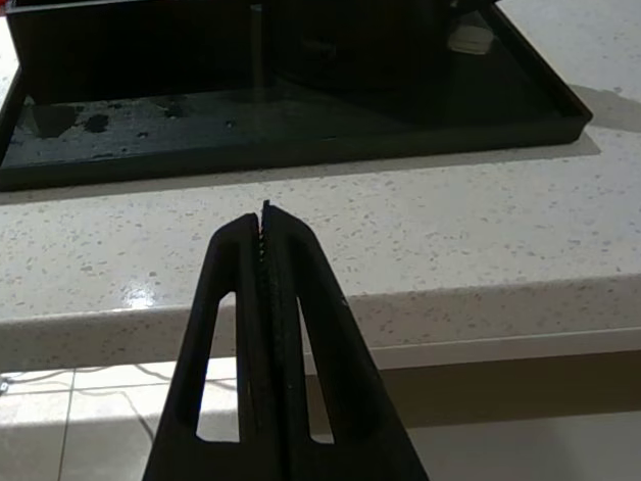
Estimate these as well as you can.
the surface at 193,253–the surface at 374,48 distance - 18.6 centimetres
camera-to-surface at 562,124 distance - 38.2 centimetres
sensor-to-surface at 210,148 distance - 35.8 centimetres
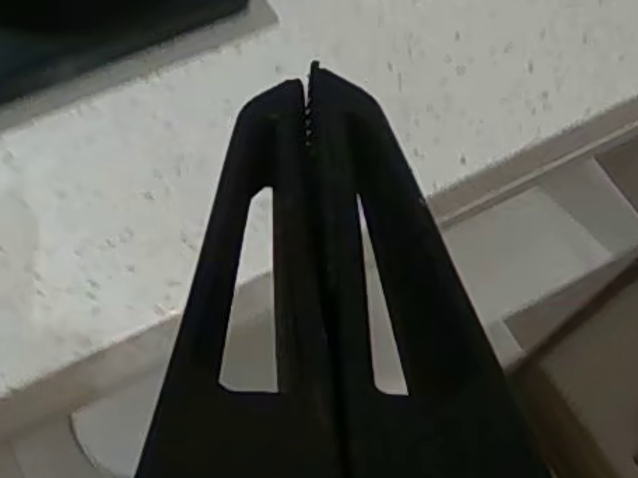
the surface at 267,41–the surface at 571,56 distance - 12.5 centimetres
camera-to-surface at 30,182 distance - 31.2 centimetres
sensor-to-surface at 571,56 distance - 37.5 centimetres
